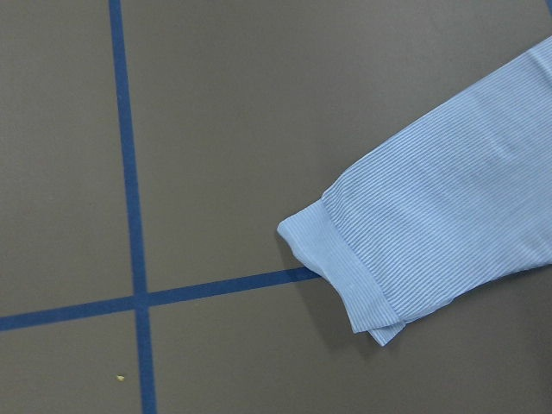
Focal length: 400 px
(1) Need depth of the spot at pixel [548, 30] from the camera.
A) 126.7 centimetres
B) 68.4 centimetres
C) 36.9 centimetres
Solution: C
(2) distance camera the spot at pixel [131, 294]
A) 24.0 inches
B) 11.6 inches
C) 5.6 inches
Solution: B
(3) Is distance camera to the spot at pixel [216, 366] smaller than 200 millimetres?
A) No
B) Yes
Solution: A
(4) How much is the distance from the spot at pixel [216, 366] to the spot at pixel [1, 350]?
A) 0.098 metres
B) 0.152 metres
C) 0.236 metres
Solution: B
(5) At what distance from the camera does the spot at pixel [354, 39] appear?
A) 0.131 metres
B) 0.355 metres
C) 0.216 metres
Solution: B
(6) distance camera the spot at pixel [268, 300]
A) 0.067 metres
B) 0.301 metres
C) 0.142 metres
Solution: B
